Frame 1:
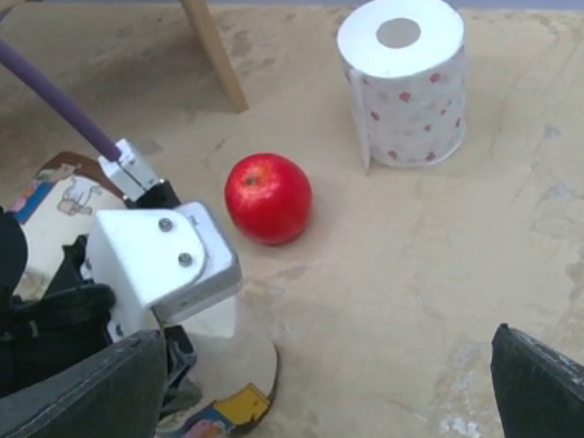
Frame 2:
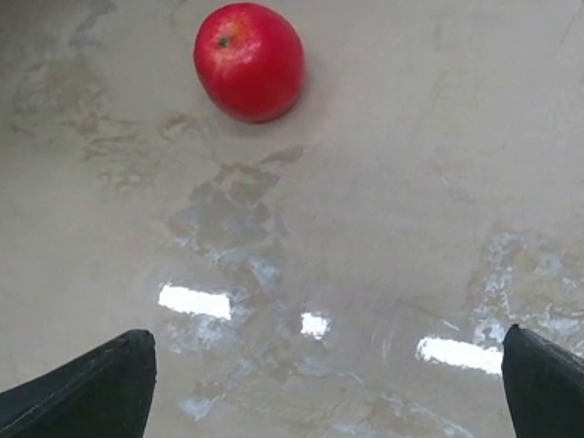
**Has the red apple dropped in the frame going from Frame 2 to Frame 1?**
yes

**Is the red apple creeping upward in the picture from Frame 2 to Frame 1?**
no

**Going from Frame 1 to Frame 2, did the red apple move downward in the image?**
no

